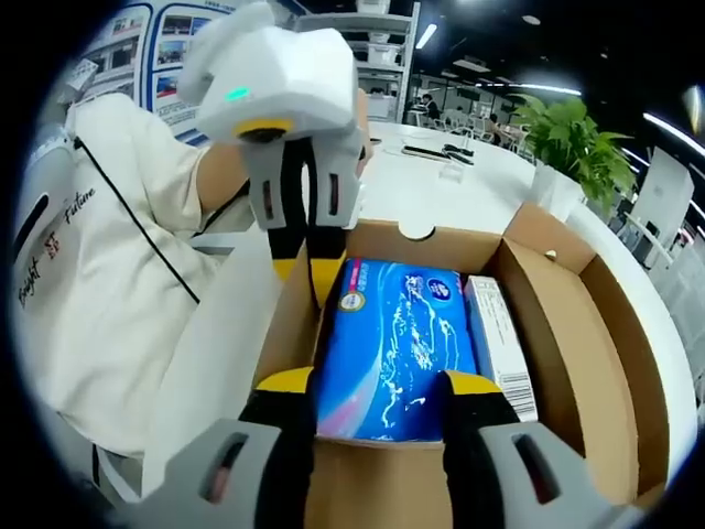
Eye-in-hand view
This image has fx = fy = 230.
Input: Let me know the depth of point (247,342). (Unit: mm)
Output: Maybe 180 mm.
Input: Who's farther from the camera here, point (336,343) or point (221,353)?
Output: Looks like point (221,353).
Input: between point (257,388) and point (262,186) which is further from camera
Output: My answer is point (262,186).
Input: camera to point (343,226) distance pls
(Unit: mm)
Output: About 146 mm from the camera.
Input: What's the distance to point (457,245) from the camera position in mm?
Output: The camera is 177 mm from point (457,245).
